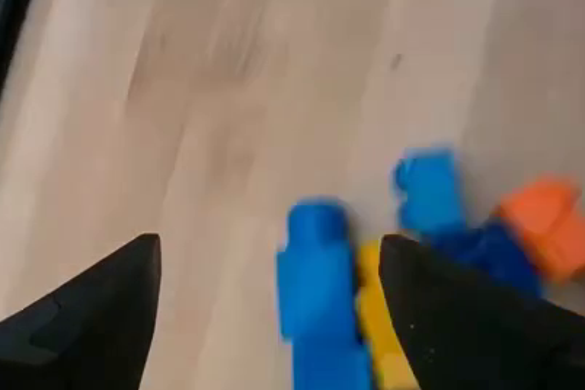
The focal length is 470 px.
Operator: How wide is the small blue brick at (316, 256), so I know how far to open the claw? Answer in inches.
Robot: That'd be about 1.3 inches.
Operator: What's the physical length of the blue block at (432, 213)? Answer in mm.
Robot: I'd put the blue block at (432, 213) at 33 millimetres.
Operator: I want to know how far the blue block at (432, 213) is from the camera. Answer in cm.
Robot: About 18.0 centimetres from the camera.
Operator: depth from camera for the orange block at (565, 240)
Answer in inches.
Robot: Looks like 6.3 inches.
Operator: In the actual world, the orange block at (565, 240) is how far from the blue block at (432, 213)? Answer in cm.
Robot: ~4.3 centimetres
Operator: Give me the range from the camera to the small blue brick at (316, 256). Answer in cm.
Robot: Its depth is about 19.2 centimetres.
